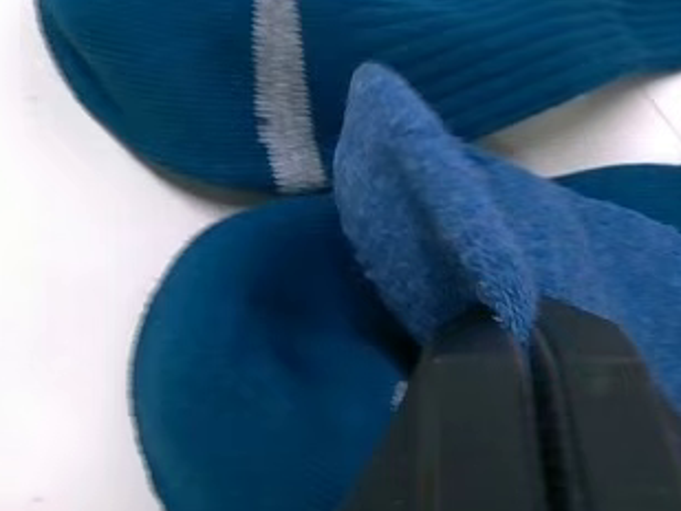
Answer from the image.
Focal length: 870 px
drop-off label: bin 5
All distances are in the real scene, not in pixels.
Estimate the distance that separates pixel x=287, y=410 and pixel x=638, y=289. Answer: 6.5 centimeters
So how far away from us is pixel x=267, y=113 in this picture? Answer: 14.0 centimeters
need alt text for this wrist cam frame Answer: A dark gripper pinches a fuzzy blue cloth above ribbed blue socks on a white surface.
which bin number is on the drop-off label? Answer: Bin 5
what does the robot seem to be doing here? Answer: Picking up or sorting laundry
How much is the distance from the dark blue sock at x=267, y=406 to pixel x=516, y=106? Answer: 7.3 centimeters
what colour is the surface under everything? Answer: The surface is white.
